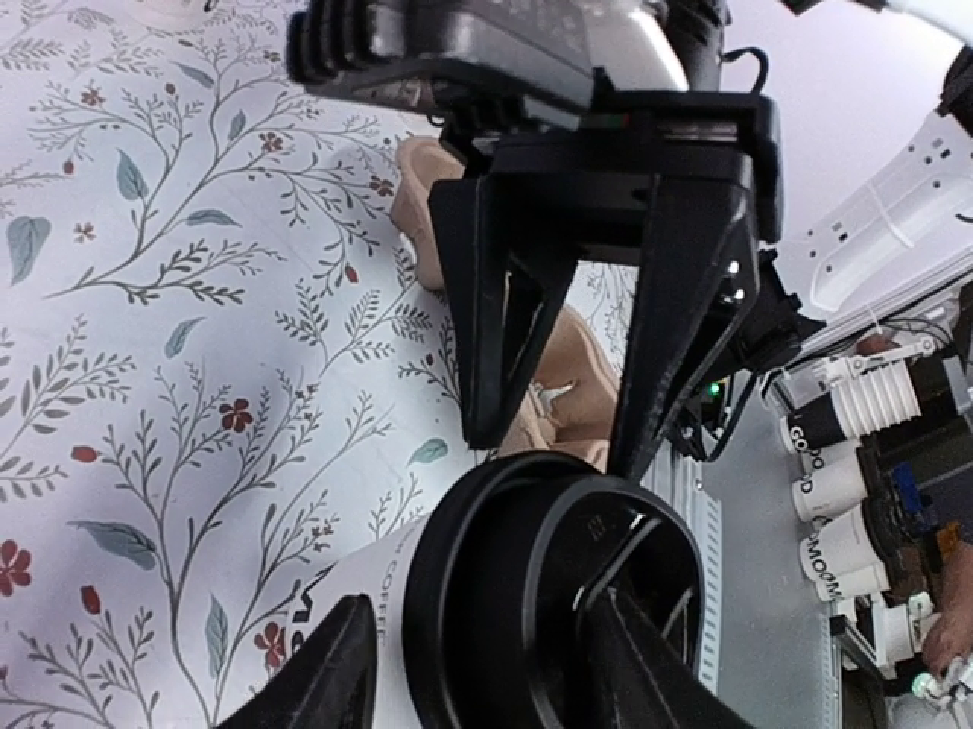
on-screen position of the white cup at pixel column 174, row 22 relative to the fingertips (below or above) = Above.
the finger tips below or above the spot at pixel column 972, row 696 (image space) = Above.
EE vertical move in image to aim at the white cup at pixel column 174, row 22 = Up.
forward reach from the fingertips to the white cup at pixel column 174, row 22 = 0.247 m.
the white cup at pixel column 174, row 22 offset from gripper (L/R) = Left by 0.198 m.
